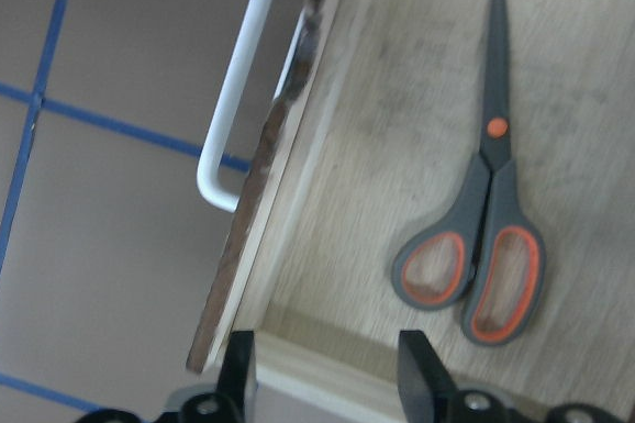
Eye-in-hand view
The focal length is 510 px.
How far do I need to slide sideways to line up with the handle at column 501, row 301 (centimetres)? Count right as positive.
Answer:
10.5
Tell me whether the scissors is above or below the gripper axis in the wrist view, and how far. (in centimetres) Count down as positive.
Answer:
-2.6
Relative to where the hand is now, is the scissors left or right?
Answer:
right
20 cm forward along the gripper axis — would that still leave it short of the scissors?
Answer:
No
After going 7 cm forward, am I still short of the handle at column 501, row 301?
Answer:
Yes
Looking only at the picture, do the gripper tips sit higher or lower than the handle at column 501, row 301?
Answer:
Lower
